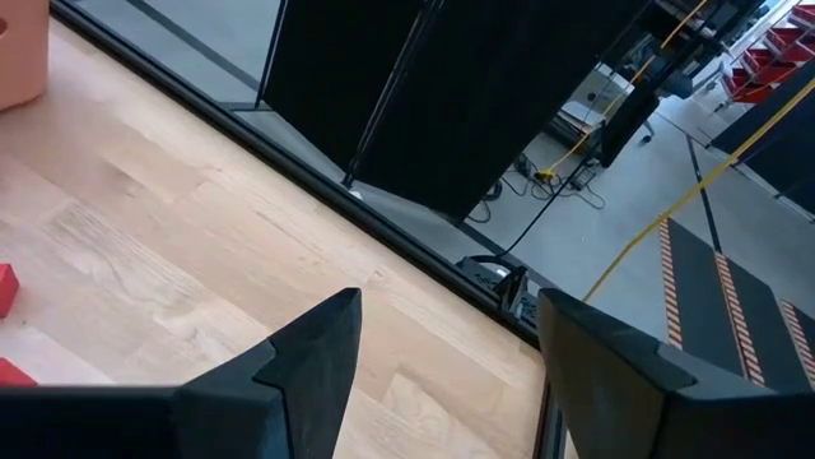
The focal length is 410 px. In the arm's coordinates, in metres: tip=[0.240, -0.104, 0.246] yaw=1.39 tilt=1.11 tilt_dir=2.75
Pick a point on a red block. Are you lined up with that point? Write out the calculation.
Red block: at (9, 370)
Going straight down, the gripper lands: below the picture
Error right in the picture ≈ -0.185 m
Error up in the picture ≈ 0.043 m
Picture right, in the arm's axes = (cos(yaw), sin(yaw)) = (cos(1.39), sin(1.39)) = (0.180, 0.984)
Picture up, in the arm's axes = (-sin(yaw), cos(yaw)) = (-0.984, 0.180)
Move = error right * picture right + error up * picture up = -0.185 * (0.180, 0.984) + 0.043 * (-0.984, 0.180) = (-0.076, -0.174) m
Target = tip + move = (0.240, -0.104) + (-0.076, -0.174) = (0.164, -0.278) m
Length of the move = sqrt((-0.076)^2 + (-0.174)^2) = 0.190 m
Lined up (within 0.02 m)? 0.190 >= 0.02, so no
